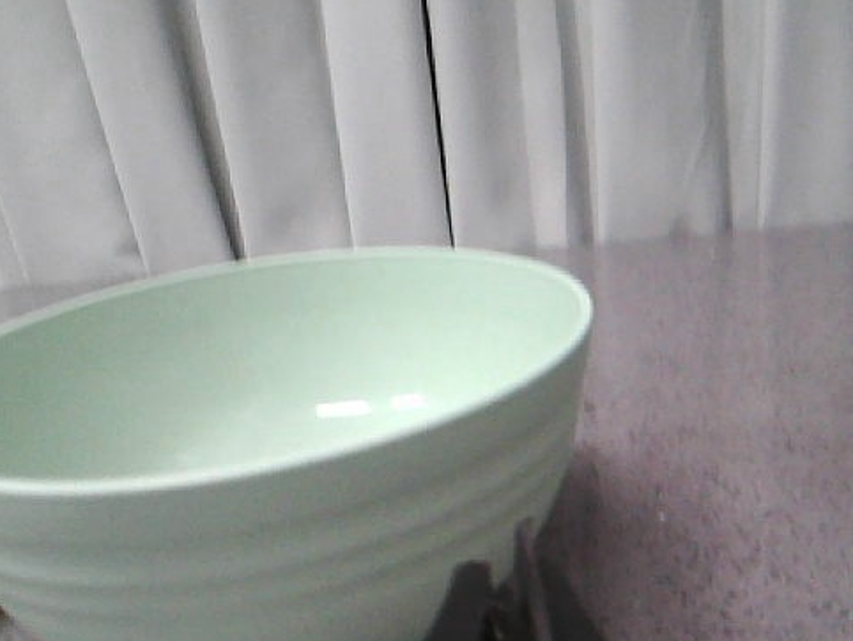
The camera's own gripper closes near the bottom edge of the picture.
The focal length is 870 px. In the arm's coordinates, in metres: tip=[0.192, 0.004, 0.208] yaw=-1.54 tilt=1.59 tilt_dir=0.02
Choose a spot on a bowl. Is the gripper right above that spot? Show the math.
Bowl: pixel (222, 478)
Where the gripper would land: below the picture
Gap right in the picture: about -0.056 m
Gap up in the picture: about 0.057 m
Picture right, in the arm's axes = (cos(yaw), sin(yaw)) = (cos(-1.54), sin(-1.54)) = (0.031, -1.000)
Picture up, in the arm's axes = (-sin(yaw), cos(yaw)) = (1.000, 0.031)
Move = gap right * picture right + gap up * picture up = -0.056 * (0.031, -1.000) + 0.057 * (1.000, 0.031) = (0.055, 0.058) m
New position = tip + move = (0.192, 0.004) + (0.055, 0.058) = (0.247, 0.062) m
Distance to move = sqrt(0.055^2 + 0.058^2) = 0.080 m
Lined up (within 0.02 m)? 0.080 >= 0.02, so no
